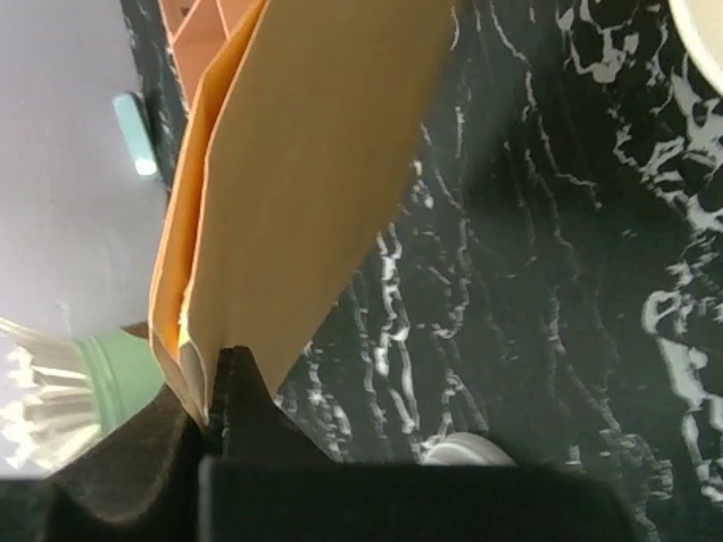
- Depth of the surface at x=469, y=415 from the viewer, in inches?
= 17.1
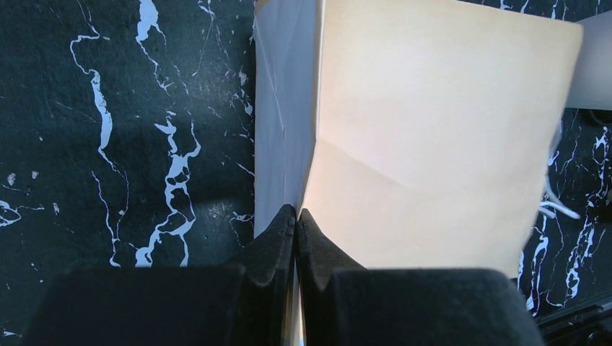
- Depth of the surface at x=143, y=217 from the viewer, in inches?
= 8.4
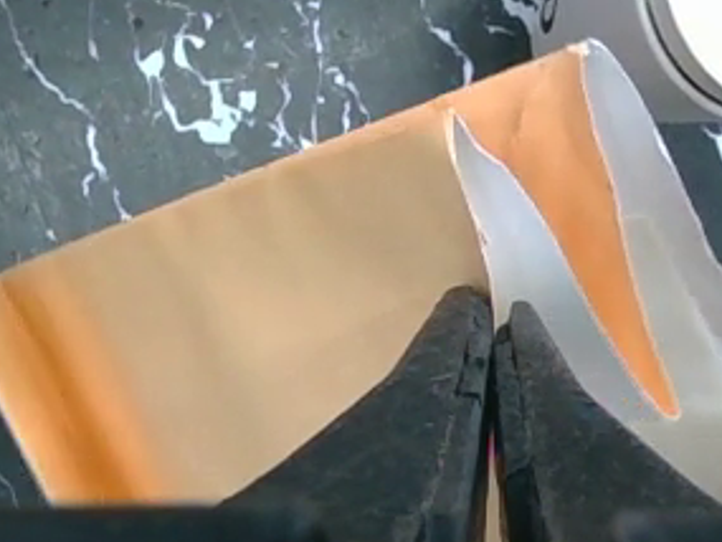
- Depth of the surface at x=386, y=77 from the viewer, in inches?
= 15.9
